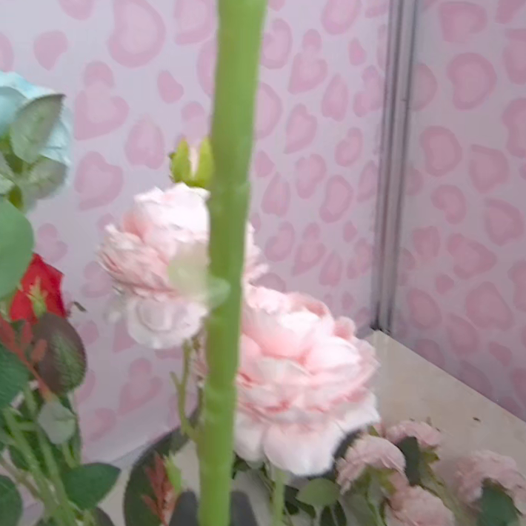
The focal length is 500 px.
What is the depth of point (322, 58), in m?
0.689
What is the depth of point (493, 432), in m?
0.671
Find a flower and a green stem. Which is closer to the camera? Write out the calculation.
Flower: pixel (373, 450), depth ≈ 54.0 cm
Green stem: pixel (240, 3), depth ≈ 5.1 cm
Comparison: 5.1 < 54.0
Closer to the camera: green stem
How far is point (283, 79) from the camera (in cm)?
66.7
